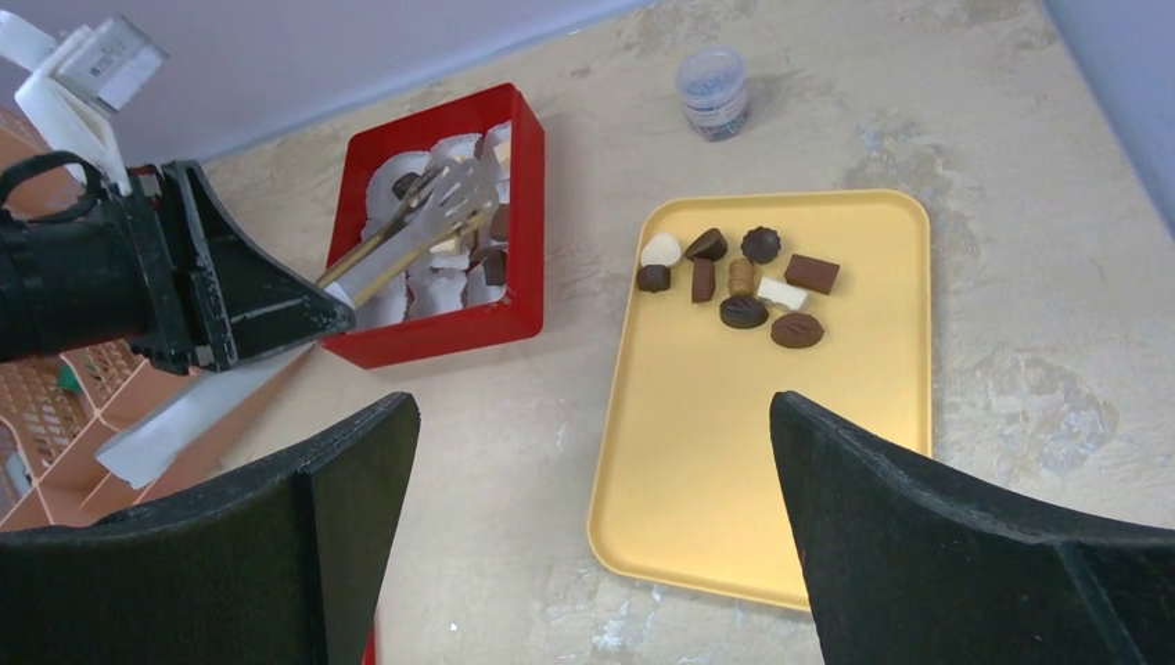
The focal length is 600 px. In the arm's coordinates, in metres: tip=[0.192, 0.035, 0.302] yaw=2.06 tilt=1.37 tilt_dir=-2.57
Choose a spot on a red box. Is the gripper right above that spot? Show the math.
Red box: pixel (499, 322)
Where the gripper would land: (746, 549)
Gap right in the image ~ -0.177 m
Gap up in the image ~ 0.183 m
Image right, in the arm's axes = (cos(yaw), sin(yaw)) = (cos(2.06), sin(2.06)) = (-0.470, 0.883)
Image up, in the arm's axes = (-sin(yaw), cos(yaw)) = (-0.883, -0.470)
Move = gap right * image right + gap up * image up = -0.177 * (-0.470, 0.883) + 0.183 * (-0.883, -0.470) = (-0.078, -0.242) m
New position = tip + move = (0.192, 0.035) + (-0.078, -0.242) = (0.114, -0.207) m
Length of the move = sqrt((-0.078)**2 + (-0.242)**2) = 0.254 m
Lined up (within 0.02 m)? 0.254 >= 0.02, so no
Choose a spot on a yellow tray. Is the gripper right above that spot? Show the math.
Yellow tray: pixel (687, 520)
Where the gripper would land: (746, 549)
Gap right in the image ~ -0.038 m
Gap up in the image ~ 0.022 m
Image right, in the arm's axes = (cos(yaw), sin(yaw)) = (cos(2.06), sin(2.06)) = (-0.470, 0.883)
Image up, in the arm's axes = (-sin(yaw), cos(yaw)) = (-0.883, -0.470)
Move = gap right * image right + gap up * image up = -0.038 * (-0.470, 0.883) + 0.022 * (-0.883, -0.470) = (-0.002, -0.044) m
New position = tip + move = (0.192, 0.035) + (-0.002, -0.044) = (0.190, -0.009) m
Length of the move = sqrt((-0.002)**2 + (-0.044)**2) = 0.044 m
Lined up (within 0.02 m)? 0.044 >= 0.02, so no
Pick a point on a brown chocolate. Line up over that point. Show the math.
Brown chocolate: pixel (809, 273)
Where the gripper would land: (746, 549)
Gap right in the image ~ 0.069 m
Gap up in the image ~ 0.189 m
Image right, in the arm's axes = (cos(yaw), sin(yaw)) = (cos(2.06), sin(2.06)) = (-0.470, 0.883)
Image up, in the arm's axes = (-sin(yaw), cos(yaw)) = (-0.883, -0.470)
Move = gap right * image right + gap up * image up = 0.069 * (-0.470, 0.883) + 0.189 * (-0.883, -0.470) = (-0.199, -0.028) m
New position = tip + move = (0.192, 0.035) + (-0.199, -0.028) = (-0.007, 0.007) m
Length of the move = sqrt((-0.199)**2 + (-0.028)**2) = 0.201 m
Lined up before moving (within 0.02 m)? 0.201 >= 0.02, so no
